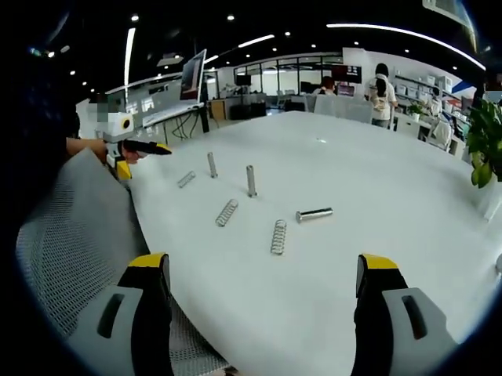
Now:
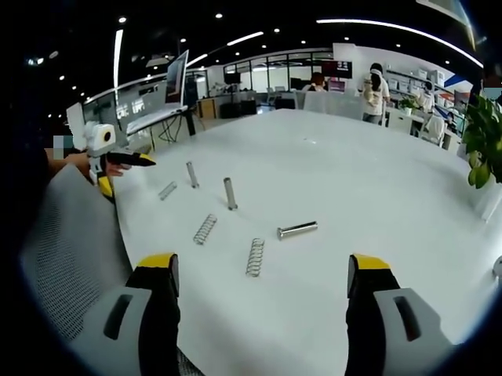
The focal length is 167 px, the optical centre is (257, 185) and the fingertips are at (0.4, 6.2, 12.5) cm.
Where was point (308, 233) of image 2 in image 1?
[325, 218]
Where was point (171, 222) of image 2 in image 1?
[191, 207]
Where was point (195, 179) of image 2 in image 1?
[215, 169]
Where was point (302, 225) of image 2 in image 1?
[319, 210]
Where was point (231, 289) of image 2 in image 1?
[255, 267]
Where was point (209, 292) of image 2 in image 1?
[231, 271]
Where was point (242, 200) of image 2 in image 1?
[261, 188]
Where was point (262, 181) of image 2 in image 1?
[279, 173]
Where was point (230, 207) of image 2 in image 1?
[251, 194]
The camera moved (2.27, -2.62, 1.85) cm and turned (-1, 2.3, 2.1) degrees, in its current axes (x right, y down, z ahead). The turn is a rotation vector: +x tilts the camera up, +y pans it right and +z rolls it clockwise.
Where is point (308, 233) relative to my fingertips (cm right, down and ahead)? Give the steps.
Match in image 1: (325, 218)
Lens distortion: small
Without the rotation = (325, 218) rotated by (1, -2.3, -2.1) degrees = (318, 212)
Parallax in y = 212 - 233 = -21 px
Pixels from centre = 212 - 185 = 27 px
Depth = (focal length * move down - pixels from centre * move ahead) / parallax = (167 * (-2.62) - 27 * 1.85) / (-21) = (-437.54 - 49.95) / (-21) = -487.49 / (-21) = 23.2 cm
Right of the camera ~ 7.6 cm
Down from the camera ~ 7.1 cm
Offset = (right, down, depth) - fingertips = (7.6, 7.1, 23.2) - (0.4, 6.2, 12.5) = (7.2, 0.9, 10.7) cm
If I closed now, would that point be between the fingertips? no
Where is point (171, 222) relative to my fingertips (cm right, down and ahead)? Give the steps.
Match in image 1: (191, 207)
Lens distortion: too large to triangulate
Depth by eye ~ 26.5 cm
Right of the camera ~ -15.5 cm
Down from the camera ~ 6.6 cm
Offset = (right, down, depth) - fingertips = (-15.5, 6.6, 26.5) - (0.4, 6.2, 12.5) = (-15.9, 0.4, 14.0) cm
If I closed now, would that point be between the fingertips? no
